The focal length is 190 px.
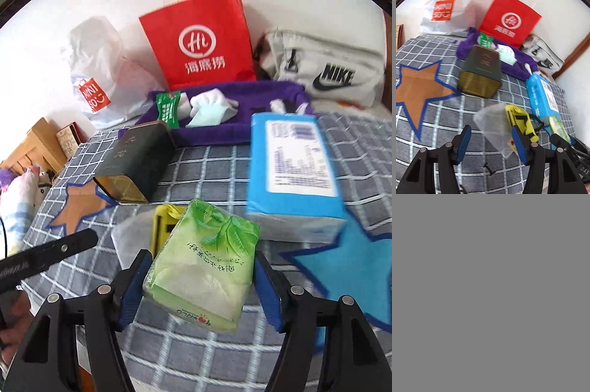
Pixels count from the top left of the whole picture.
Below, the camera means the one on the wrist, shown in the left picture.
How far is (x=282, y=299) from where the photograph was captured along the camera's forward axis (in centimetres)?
6.5

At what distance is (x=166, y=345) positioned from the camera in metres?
0.136

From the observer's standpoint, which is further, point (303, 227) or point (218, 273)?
point (303, 227)

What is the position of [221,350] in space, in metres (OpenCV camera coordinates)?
(0.022, 0.139, 0.123)

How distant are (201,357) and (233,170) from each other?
0.750 feet

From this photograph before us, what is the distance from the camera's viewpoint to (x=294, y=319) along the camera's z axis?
5.2 cm

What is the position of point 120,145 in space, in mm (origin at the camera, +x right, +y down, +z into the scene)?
(-115, -77, 261)

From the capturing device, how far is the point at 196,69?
37.6 cm

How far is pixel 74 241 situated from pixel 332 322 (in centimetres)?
19.0

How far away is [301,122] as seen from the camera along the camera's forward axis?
19.2 centimetres

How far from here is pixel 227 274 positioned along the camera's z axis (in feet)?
0.308

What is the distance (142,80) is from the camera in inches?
15.65

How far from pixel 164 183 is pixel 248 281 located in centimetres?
20.6

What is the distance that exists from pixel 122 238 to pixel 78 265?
0.089 metres

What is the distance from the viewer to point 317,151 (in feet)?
0.521

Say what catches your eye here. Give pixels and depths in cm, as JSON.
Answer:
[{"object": "green packet", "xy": [168, 109], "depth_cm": 35.4}, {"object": "purple tray", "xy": [227, 135], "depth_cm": 26.7}, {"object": "checked bedspread", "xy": [197, 350], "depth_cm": 12.8}]

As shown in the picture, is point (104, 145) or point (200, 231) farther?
point (104, 145)

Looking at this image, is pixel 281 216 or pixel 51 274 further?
pixel 51 274
